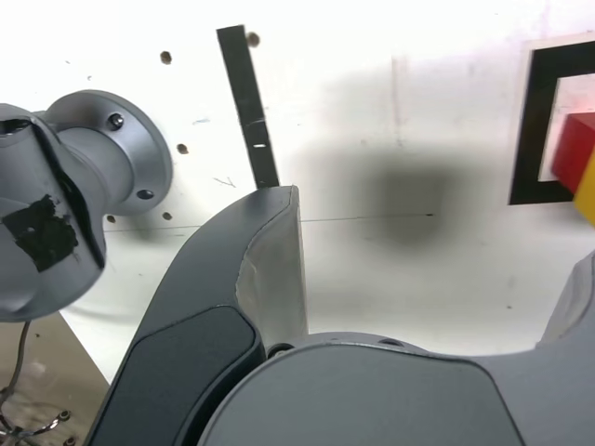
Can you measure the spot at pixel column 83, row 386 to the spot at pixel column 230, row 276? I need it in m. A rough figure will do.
2.39

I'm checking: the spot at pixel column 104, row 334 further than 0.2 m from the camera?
Yes.

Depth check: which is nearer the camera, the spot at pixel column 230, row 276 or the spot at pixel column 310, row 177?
spot at pixel column 230, row 276

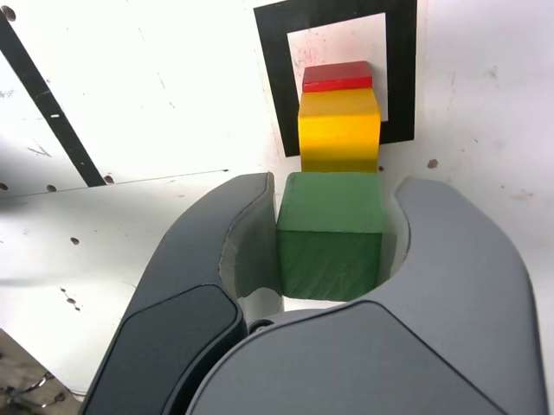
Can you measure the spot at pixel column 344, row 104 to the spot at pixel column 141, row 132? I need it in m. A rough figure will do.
0.17

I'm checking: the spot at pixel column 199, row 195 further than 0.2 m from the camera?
Yes.

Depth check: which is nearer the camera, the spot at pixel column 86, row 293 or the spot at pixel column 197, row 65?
spot at pixel column 197, row 65

